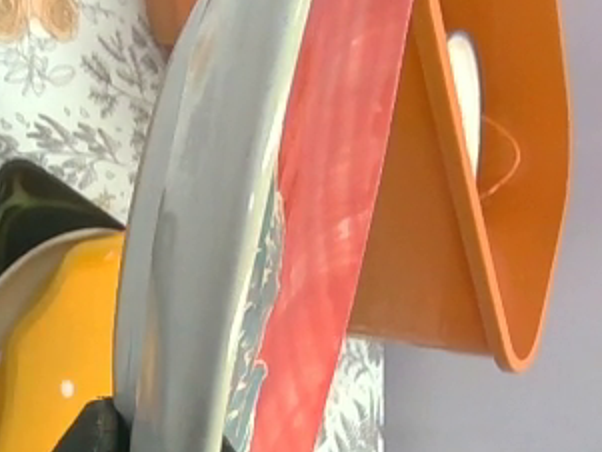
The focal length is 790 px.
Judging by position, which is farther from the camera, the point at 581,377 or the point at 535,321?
the point at 581,377

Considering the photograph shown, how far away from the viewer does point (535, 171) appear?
725mm

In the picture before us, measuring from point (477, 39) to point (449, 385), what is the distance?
1.138ft

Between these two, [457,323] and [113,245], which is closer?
[113,245]

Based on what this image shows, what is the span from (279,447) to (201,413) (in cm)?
14.9

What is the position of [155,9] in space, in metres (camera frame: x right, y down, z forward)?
(-0.084, -0.123, 0.459)

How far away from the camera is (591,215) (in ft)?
2.56

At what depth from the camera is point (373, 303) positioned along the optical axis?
1.799ft

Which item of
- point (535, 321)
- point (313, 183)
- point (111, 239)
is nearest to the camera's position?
point (313, 183)

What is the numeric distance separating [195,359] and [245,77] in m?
0.04

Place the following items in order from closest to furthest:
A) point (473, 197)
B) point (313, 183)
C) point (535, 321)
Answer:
point (313, 183), point (473, 197), point (535, 321)

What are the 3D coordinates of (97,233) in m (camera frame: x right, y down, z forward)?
(-0.092, 0.003, 0.348)

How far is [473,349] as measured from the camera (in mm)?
542

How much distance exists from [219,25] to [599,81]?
0.73m

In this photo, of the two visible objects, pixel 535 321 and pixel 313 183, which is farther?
pixel 535 321

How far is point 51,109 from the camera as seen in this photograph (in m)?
0.39

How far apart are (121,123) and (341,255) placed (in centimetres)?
21.2

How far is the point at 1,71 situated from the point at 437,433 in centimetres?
63.2

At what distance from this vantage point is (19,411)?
285mm

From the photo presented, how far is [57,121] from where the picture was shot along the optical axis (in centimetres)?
39.1

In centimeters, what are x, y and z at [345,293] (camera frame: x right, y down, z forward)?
(1.5, 2.3, 27.6)

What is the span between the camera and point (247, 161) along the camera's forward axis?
102 millimetres

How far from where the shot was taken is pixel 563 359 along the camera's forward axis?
0.79 m
